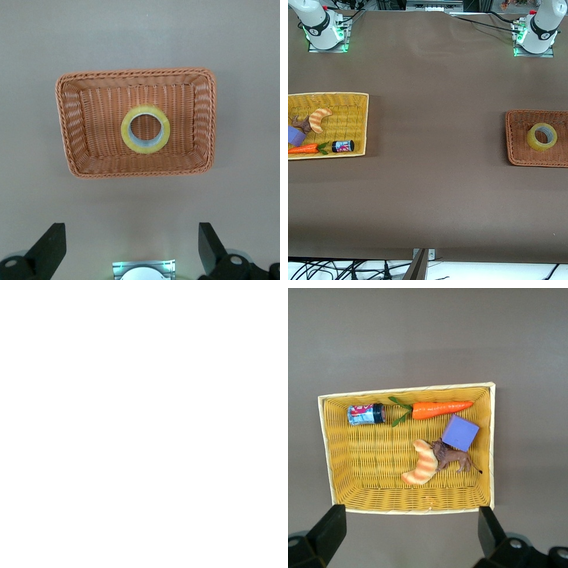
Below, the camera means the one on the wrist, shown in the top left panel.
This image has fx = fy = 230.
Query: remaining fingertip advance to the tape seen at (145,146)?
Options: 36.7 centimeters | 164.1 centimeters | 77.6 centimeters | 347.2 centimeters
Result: 36.7 centimeters
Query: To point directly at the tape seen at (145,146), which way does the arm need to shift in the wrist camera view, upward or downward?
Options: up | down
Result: up
